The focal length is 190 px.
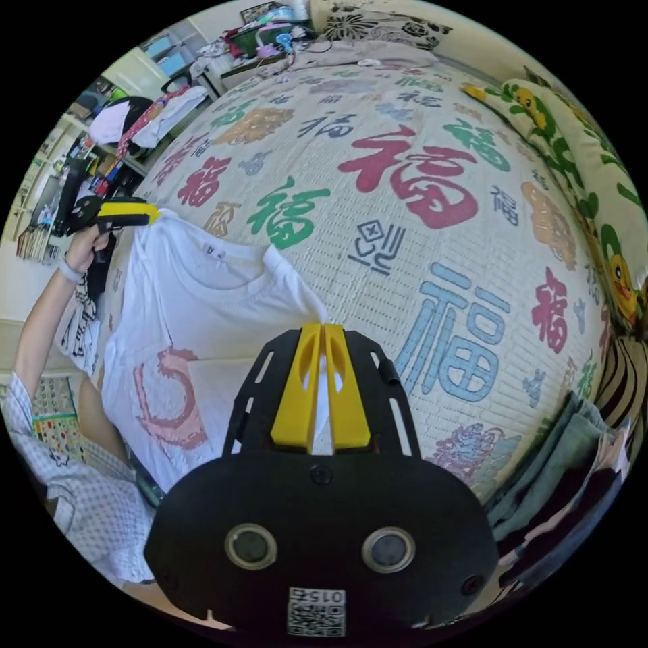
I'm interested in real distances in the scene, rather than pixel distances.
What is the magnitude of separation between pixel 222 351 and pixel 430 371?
248mm

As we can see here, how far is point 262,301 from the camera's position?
21.4 cm

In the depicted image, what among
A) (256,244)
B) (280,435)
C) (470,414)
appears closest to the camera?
(280,435)

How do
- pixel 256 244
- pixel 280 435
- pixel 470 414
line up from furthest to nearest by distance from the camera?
pixel 256 244 → pixel 470 414 → pixel 280 435

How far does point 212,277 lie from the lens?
0.231 metres

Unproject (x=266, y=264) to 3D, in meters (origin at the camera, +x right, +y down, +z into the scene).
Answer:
(-0.071, -0.076, 0.211)

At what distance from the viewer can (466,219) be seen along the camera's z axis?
176 mm

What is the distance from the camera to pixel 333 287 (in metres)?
0.201

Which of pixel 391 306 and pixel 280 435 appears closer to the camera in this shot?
pixel 280 435

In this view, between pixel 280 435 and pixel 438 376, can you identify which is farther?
pixel 438 376

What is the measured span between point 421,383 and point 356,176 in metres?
0.266

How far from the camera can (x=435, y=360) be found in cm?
18.0

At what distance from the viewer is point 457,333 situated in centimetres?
17.6

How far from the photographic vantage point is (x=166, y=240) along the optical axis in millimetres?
249

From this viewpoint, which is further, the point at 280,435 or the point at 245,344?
the point at 245,344

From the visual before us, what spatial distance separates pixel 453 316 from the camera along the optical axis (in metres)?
0.178

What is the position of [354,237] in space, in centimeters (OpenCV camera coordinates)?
(3.2, -10.3, 19.9)

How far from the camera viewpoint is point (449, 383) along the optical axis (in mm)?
176

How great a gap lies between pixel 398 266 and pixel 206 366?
274 millimetres

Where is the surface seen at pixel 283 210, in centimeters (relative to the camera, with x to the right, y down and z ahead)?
(-5.5, -15.4, 21.5)

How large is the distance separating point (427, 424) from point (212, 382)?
0.900 feet

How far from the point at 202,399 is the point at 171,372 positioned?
0.079 metres

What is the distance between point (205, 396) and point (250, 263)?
0.193 m
